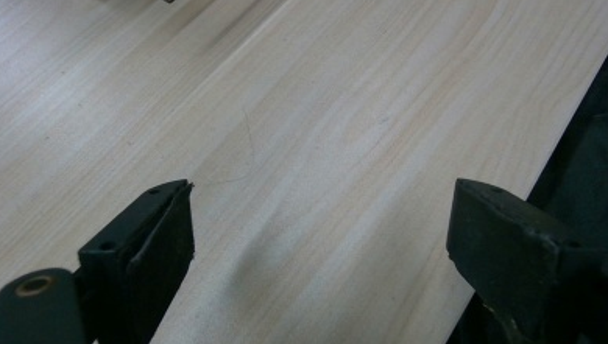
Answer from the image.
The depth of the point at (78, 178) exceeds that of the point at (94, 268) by 3.3 inches.
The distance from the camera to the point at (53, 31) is 7.5 inches.
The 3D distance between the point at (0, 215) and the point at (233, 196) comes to 4.0 inches.
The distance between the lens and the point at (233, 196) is 5.2 inches.
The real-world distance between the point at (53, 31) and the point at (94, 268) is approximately 7.8 inches.
